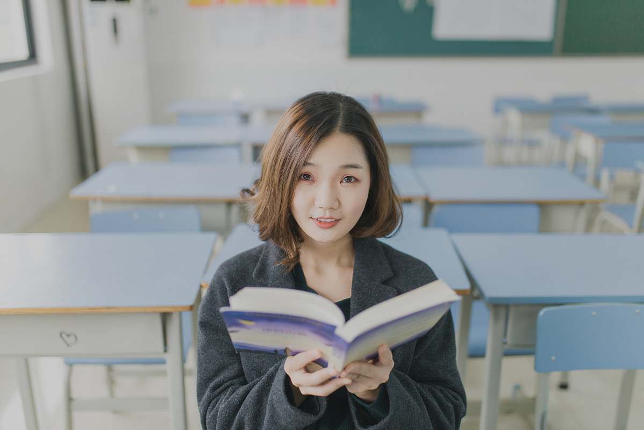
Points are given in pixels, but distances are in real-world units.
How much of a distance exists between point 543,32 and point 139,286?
5.96 m

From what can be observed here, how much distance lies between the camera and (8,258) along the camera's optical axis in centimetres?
169

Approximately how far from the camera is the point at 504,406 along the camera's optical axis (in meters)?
1.97

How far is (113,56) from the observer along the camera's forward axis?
5273 mm

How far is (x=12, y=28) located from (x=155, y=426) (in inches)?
147

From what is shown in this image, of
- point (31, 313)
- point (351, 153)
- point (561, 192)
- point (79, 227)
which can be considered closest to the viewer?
point (351, 153)

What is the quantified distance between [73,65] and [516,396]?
189 inches

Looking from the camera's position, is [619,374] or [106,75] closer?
[619,374]

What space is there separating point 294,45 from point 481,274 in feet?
16.6

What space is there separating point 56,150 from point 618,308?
15.0 feet

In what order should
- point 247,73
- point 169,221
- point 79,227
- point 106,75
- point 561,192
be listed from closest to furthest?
point 169,221 < point 561,192 < point 79,227 < point 106,75 < point 247,73

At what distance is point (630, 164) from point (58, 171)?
426 cm

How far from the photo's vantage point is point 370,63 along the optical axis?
630cm

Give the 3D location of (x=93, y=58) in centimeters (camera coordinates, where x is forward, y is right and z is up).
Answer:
(519, -204, 140)

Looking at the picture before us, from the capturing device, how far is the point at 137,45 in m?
5.43

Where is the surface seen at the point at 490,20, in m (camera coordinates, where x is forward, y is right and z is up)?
(6.22, 1.81, 2.09)

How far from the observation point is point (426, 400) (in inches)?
41.4

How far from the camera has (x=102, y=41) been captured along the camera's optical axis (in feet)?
17.0

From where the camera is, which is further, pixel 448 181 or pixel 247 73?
pixel 247 73

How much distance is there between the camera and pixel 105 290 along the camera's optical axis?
1.48 metres

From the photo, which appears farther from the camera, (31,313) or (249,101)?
(249,101)

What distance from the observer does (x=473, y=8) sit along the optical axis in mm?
6152

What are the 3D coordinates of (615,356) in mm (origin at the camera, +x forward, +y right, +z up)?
(1365, 691, -331)
